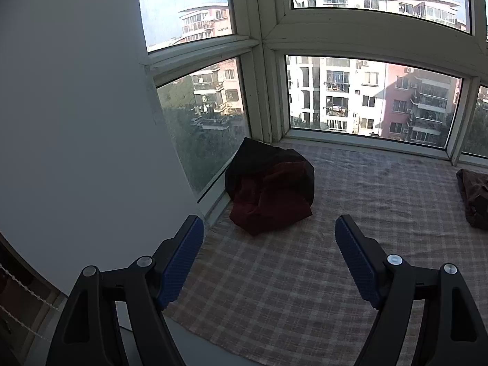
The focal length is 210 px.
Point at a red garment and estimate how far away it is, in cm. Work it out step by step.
Location: (269, 200)
Edge pixels: (232, 208), (300, 189)
Size in pixels = sqrt((300 - 232)^2 + (208 - 189)^2) = 71 px
Actual size ≈ 16.7 cm
Distance from the camera = focal length * actual size / size in pixels = 210 * 16.7 / 71 = 49.4 cm
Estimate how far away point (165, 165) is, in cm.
32.0
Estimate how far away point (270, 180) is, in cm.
49.9
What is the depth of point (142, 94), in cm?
25.2
